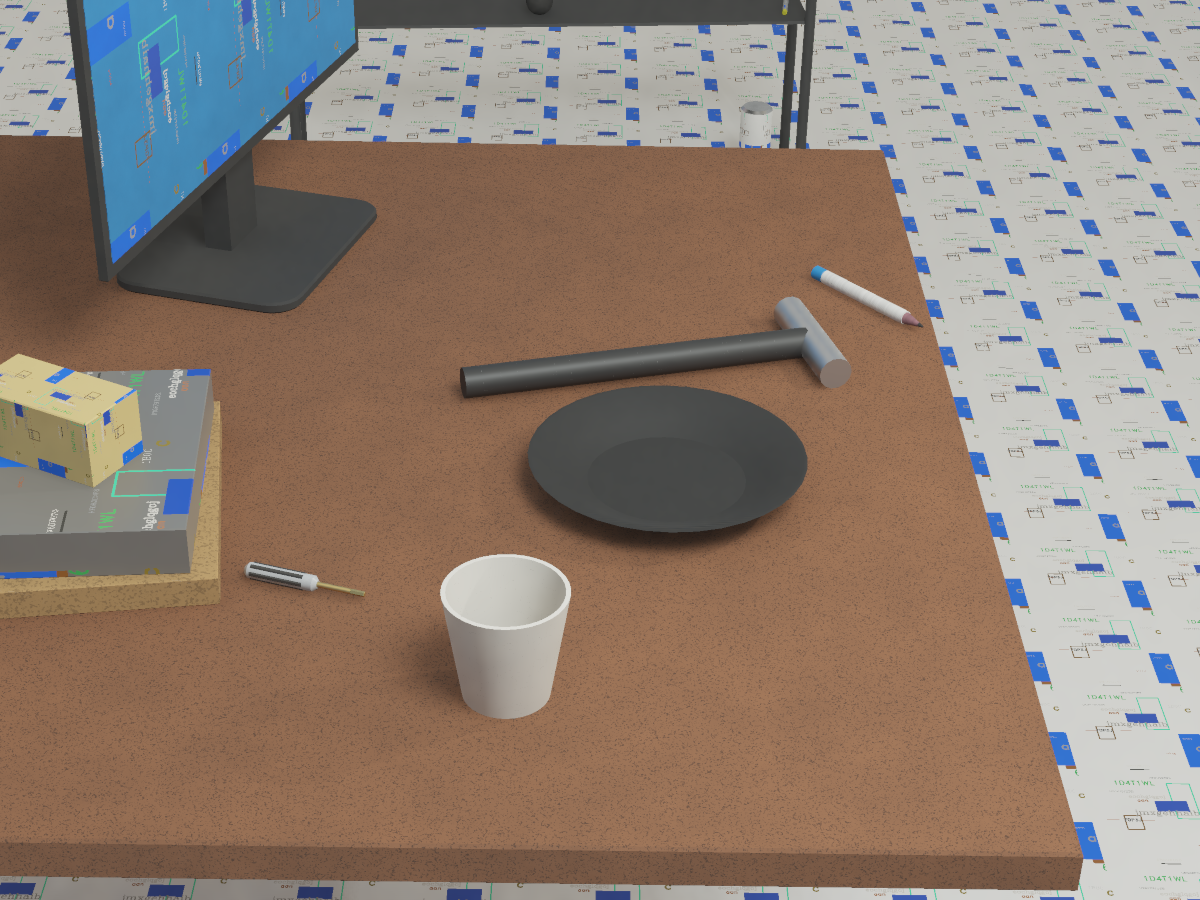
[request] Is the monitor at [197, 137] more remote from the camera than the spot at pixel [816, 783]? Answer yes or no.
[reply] Yes
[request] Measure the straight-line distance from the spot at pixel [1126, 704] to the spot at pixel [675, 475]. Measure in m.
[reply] ~1.05 m
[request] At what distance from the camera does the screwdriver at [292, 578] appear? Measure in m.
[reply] Its depth is about 1.44 m.
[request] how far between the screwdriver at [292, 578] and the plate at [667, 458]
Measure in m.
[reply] Best guess: 0.31 m.
